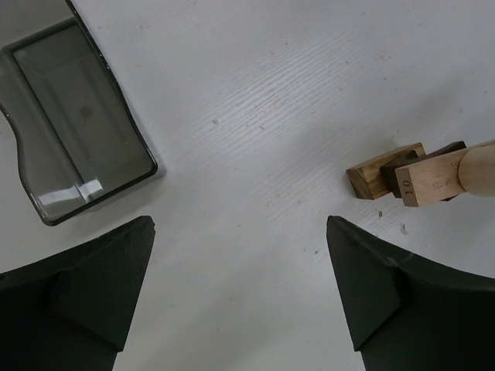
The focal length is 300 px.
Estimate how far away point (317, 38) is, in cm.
27.3
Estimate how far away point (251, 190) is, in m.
0.267
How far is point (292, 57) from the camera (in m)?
0.270
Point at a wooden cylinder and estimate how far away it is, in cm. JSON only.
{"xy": [476, 165], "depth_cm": 16.6}
